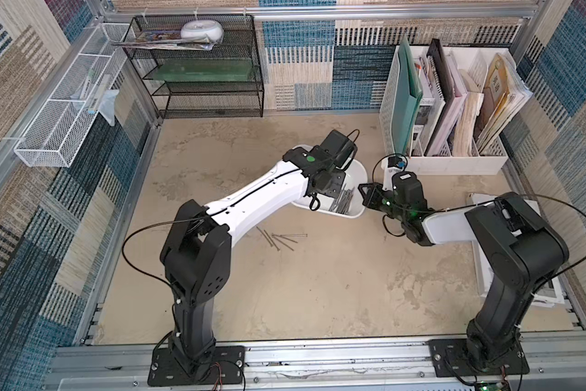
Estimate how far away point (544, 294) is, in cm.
80.2
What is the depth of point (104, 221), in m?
0.95
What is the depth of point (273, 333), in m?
0.79
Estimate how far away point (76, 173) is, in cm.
85.1
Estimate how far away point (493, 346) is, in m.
0.64
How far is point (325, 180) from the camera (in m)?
0.65
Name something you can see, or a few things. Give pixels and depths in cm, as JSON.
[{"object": "white round device on shelf", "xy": [209, 29], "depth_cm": 89.9}, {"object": "magazines on black shelf", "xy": [203, 36], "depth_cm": 80.4}, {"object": "green tray in shelf", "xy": [206, 71], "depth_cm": 96.3}, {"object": "green folder in organizer", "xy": [407, 96], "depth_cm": 83.5}, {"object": "black binder in organizer", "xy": [435, 53], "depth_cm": 94.3}, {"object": "white desktop file organizer", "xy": [445, 111], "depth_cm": 86.9}]
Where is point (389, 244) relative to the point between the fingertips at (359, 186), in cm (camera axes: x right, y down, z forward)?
7.1, 14.7, -5.6
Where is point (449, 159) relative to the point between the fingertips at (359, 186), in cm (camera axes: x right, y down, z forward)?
25.9, -7.6, 1.3
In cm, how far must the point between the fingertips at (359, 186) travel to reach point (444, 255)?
28.2
